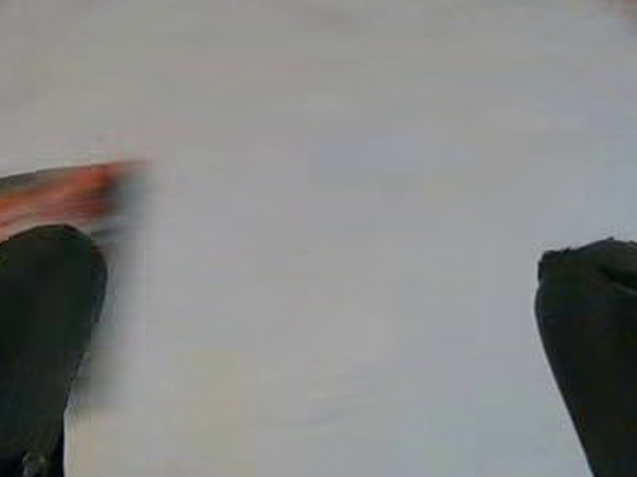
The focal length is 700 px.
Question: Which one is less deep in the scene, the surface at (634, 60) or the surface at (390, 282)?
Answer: surface at (390, 282)

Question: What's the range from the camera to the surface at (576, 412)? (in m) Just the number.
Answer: 0.092

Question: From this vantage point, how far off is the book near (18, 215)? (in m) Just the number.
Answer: 0.472

